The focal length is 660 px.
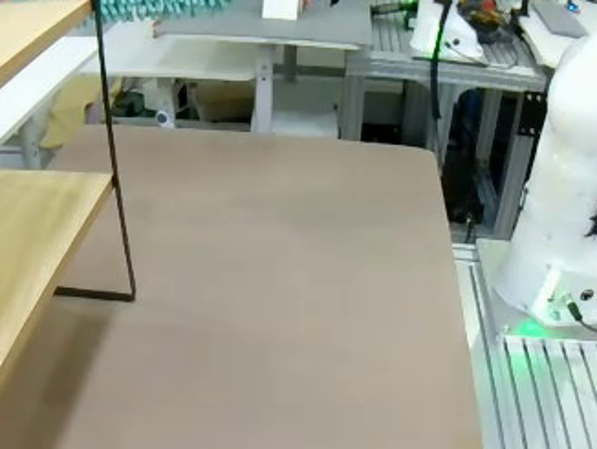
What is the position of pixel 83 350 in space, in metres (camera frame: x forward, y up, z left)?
(0.662, -0.130, 0.225)

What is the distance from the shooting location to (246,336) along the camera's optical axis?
69.4 centimetres

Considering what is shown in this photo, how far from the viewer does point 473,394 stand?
0.641 metres

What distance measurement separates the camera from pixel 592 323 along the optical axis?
913 mm

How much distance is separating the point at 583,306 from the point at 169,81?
1.565 metres

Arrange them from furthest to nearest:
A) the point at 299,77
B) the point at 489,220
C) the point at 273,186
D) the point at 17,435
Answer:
1. the point at 299,77
2. the point at 489,220
3. the point at 273,186
4. the point at 17,435

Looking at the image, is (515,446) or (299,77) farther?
(299,77)

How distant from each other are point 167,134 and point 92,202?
502mm

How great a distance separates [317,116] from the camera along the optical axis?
7.417 feet

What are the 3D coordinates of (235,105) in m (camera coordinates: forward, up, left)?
(2.878, 0.523, 0.271)

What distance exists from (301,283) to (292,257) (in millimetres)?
50

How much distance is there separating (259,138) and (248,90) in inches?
71.84

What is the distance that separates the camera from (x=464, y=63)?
6.126 feet

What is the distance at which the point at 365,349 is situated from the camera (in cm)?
69.0

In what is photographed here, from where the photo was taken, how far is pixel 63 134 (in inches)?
114.71

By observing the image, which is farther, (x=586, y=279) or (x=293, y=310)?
(x=586, y=279)

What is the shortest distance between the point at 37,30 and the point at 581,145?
25.31 inches

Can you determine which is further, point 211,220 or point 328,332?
point 211,220

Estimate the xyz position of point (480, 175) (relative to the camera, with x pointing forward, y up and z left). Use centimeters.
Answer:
(239.7, 19.0, -67.2)

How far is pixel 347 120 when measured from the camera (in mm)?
2078

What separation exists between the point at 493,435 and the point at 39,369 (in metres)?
0.538

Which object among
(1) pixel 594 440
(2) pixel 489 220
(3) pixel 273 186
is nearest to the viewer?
(1) pixel 594 440

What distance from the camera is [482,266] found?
1.048 m
